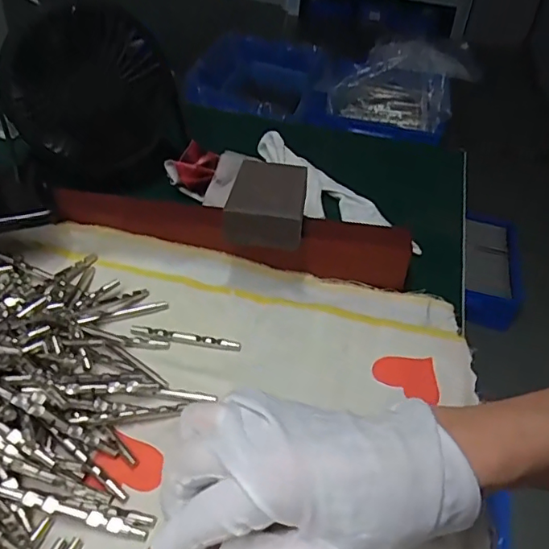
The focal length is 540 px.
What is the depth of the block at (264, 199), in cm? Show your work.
Edges: (269, 163), (259, 246)
Real span ≈ 5.7 cm
Apparent span = √((269 − 259)² + (246 − 163)²) = 84 px
Depth = focal length × real span ÷ apparent span = 540 × 5.7 ÷ 84 = 36.6 cm
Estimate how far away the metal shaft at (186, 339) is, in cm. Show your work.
Edges: (131, 329), (241, 346)
Real span ≈ 6.9 cm
Apparent span = √((241 − 131)² + (346 − 329)²) = 111 px
Depth = focal length × real span ÷ apparent span = 540 × 6.9 ÷ 111 = 33.6 cm
